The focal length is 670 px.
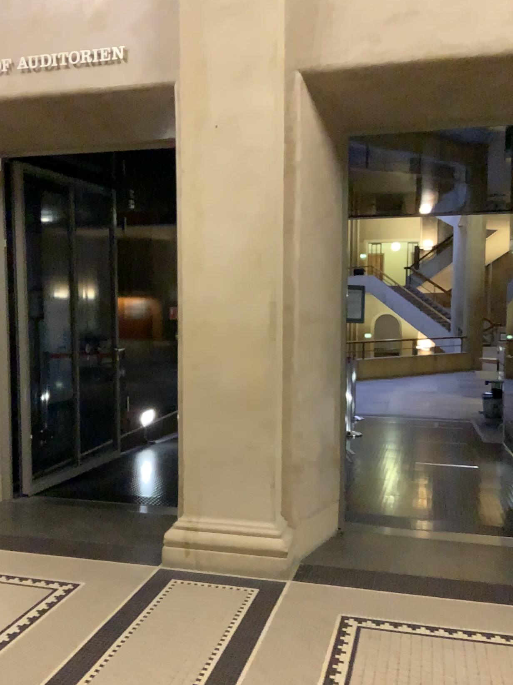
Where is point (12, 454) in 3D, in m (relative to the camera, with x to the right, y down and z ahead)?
(-1.81, 0.83, 4.94)

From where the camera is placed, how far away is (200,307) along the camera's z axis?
368 centimetres

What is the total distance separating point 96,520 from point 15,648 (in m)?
1.67

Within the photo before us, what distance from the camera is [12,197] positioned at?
15.8 feet

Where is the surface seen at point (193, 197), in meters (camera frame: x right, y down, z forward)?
(-0.34, -0.79, 3.64)

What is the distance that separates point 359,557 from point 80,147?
126 inches

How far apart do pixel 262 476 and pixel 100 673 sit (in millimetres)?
1339

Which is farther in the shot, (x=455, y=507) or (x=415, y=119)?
(x=455, y=507)

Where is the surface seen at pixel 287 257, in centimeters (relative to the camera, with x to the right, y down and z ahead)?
(17, -46, 366)

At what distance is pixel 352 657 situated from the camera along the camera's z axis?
2753mm

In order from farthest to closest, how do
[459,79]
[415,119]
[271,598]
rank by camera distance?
[415,119]
[459,79]
[271,598]

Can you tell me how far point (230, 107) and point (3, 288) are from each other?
2271 millimetres

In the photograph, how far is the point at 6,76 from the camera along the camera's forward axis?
13.4 ft

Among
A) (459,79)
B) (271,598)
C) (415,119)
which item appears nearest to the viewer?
(271,598)

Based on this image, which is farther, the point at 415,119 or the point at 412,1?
the point at 415,119

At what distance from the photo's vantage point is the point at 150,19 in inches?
152

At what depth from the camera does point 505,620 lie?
3.09 meters

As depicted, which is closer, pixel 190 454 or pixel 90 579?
pixel 90 579

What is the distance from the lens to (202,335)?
12.1ft

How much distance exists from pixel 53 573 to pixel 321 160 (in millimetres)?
2776

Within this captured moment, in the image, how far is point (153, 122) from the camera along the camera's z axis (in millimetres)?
4189

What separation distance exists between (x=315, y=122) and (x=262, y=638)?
274 cm

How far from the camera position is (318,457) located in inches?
159
